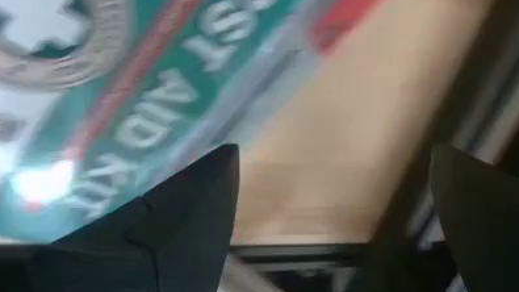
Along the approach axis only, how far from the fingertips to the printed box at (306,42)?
about 6.7 centimeters
